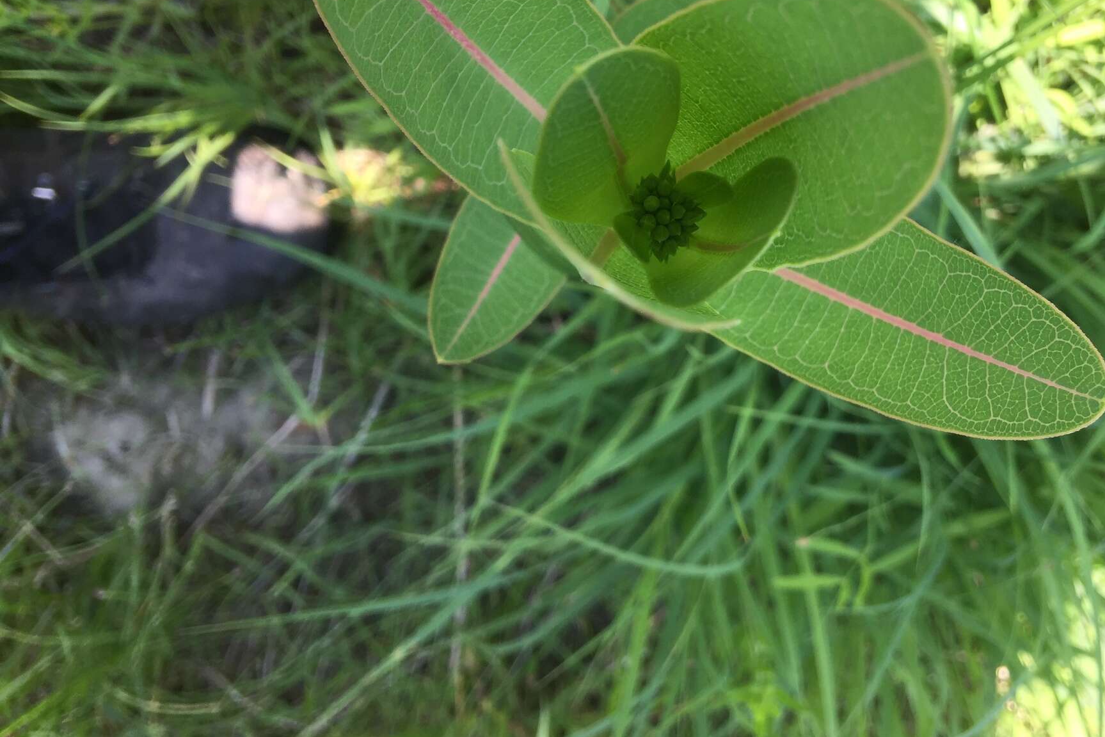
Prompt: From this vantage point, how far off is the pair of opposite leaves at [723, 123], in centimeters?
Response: 23.5 cm.

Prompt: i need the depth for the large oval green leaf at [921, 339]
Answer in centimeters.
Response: 25.4 cm.

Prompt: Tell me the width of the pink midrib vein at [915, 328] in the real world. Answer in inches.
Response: 0.1 in.

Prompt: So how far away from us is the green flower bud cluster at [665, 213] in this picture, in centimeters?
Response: 24.6 cm.

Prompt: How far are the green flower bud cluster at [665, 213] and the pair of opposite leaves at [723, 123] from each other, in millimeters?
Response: 27 mm.

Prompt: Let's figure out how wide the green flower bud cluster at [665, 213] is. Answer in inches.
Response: 0.8 in.

